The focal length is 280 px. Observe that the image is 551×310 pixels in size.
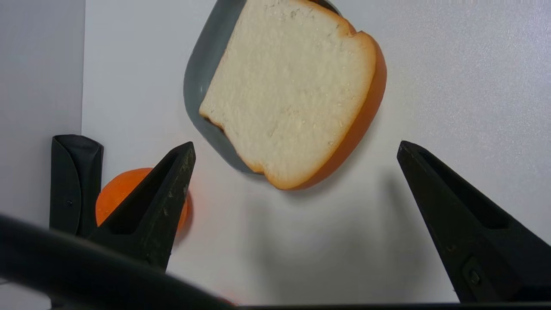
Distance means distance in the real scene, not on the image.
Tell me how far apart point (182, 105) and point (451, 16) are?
23.7 cm

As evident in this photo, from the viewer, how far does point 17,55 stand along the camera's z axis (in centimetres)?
35.2

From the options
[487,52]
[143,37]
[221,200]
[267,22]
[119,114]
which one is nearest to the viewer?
[487,52]

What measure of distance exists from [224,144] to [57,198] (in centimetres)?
31.1

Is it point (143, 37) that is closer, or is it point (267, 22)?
point (267, 22)

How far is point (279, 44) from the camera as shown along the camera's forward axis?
179 millimetres

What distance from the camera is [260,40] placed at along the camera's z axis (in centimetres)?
19.2

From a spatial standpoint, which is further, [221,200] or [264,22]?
[221,200]

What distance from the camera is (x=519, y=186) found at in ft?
0.47

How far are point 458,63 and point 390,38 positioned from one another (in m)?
0.04

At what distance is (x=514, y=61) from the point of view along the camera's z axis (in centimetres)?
14.3

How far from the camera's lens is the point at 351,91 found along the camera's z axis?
14.0cm

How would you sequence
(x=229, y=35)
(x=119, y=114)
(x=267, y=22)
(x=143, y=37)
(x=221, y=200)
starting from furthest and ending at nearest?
1. (x=119, y=114)
2. (x=143, y=37)
3. (x=221, y=200)
4. (x=229, y=35)
5. (x=267, y=22)

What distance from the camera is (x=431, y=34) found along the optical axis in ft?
0.54

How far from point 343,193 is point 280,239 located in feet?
0.22

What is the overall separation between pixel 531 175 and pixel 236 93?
0.588 feet

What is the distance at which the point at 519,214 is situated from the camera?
0.470ft

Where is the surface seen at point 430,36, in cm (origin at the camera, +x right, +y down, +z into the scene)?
(9.4, -6.9, 16.4)

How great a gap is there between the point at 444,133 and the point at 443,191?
0.09m

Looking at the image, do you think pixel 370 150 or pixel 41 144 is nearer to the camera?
pixel 370 150

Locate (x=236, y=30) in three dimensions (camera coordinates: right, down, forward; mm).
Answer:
(-28, -93, 210)

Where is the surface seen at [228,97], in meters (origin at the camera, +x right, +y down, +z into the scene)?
(-0.034, -0.042, 0.210)

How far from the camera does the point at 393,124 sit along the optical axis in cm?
17.6
